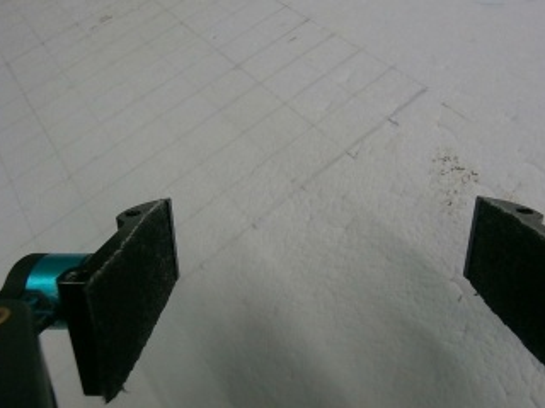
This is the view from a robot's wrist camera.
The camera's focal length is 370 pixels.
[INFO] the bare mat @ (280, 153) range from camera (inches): 6.0
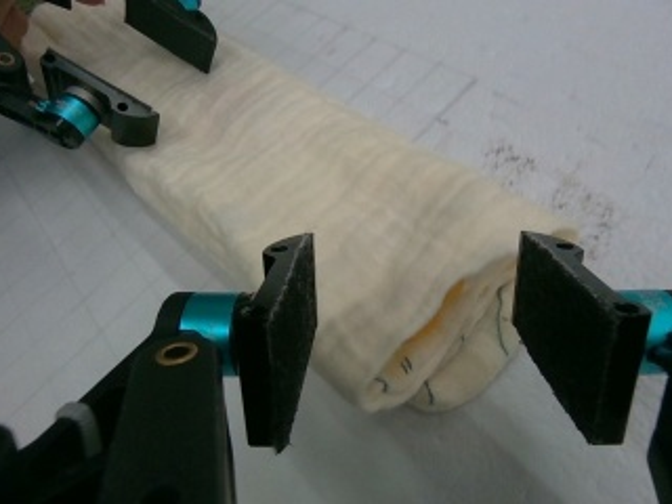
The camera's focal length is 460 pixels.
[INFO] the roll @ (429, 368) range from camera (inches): 3.7
